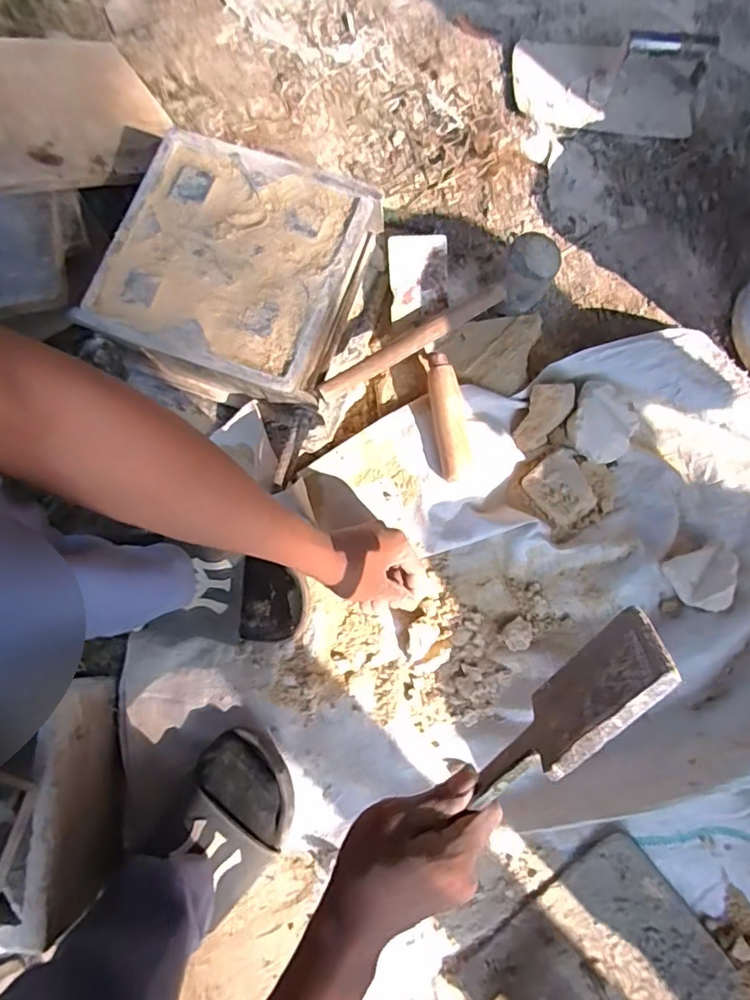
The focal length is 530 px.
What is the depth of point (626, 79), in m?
0.629
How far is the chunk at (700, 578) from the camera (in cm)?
54.2
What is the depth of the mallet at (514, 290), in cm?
57.6
